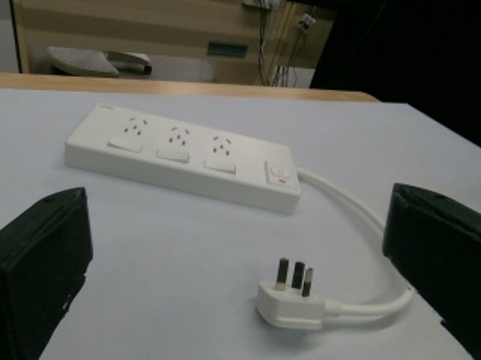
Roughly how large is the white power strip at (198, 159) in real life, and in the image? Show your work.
Actual size ≈ 21.2 cm
Edges: (73, 132), (298, 181)
Apparent size = √((298 - 73)² + (181 - 132)²) = 230 px
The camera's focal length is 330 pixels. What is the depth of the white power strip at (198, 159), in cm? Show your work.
Depth = focal length × actual size / apparent size = 330 × 21.2 / 230 = 30.4 cm
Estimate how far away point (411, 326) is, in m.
0.23
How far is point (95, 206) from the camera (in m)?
0.26
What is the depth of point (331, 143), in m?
0.45
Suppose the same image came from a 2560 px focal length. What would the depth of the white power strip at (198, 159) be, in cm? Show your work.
Depth = focal length × actual size / apparent size = 2560 × 21.2 / 230 = 236.0 cm
